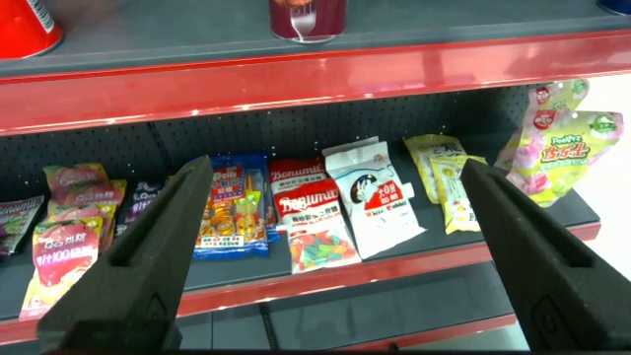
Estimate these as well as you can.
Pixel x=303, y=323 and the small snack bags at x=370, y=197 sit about 18.1 inches from each other.
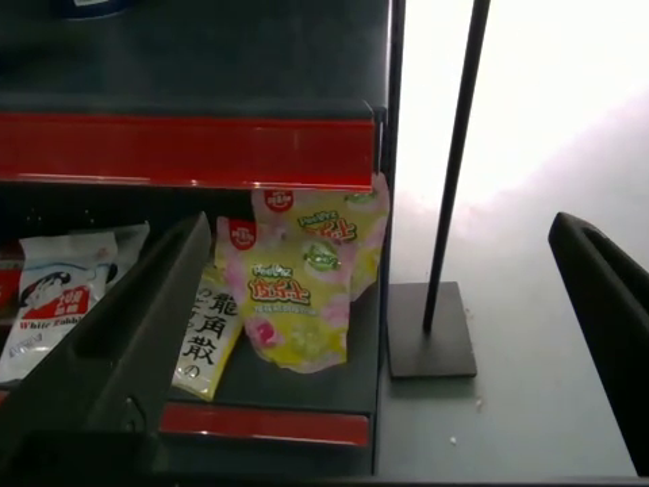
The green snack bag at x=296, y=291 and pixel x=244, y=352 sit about 6.4 inches from each other.
